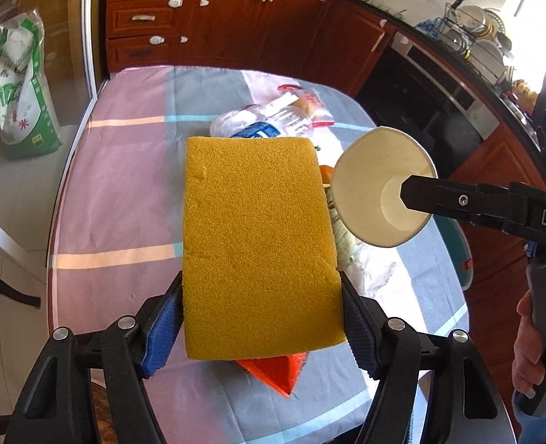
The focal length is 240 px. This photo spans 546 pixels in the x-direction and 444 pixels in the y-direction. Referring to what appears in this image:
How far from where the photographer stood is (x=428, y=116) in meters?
0.693

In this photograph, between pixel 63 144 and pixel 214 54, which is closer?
pixel 63 144

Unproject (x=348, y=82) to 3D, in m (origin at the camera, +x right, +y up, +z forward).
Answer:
(0.391, 0.702, 1.044)

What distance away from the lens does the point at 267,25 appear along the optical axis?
100.3cm

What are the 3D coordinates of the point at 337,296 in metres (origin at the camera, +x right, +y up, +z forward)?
(0.028, -0.033, 0.101)

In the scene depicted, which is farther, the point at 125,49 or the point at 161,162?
the point at 125,49

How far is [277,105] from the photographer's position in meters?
0.341

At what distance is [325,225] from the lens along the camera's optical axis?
0.365 feet

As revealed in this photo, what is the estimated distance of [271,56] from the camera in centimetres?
120.3

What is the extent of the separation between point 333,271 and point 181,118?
0.320 metres

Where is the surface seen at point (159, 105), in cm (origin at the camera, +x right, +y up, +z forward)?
(-17.7, 18.3, 32.0)

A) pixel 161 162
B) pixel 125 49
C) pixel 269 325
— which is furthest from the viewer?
pixel 125 49

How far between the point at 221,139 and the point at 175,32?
129.6cm

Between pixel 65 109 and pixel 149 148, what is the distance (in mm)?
929

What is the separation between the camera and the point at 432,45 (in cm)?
56.6

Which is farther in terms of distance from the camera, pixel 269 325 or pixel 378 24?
pixel 378 24

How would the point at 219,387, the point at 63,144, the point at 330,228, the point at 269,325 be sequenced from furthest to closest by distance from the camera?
1. the point at 63,144
2. the point at 219,387
3. the point at 330,228
4. the point at 269,325

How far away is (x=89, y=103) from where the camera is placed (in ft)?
2.778

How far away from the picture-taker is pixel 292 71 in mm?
1334

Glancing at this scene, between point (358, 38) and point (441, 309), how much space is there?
3.915 ft

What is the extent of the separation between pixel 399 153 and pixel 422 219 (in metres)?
0.041

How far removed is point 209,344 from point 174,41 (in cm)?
140.0

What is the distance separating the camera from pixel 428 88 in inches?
25.87
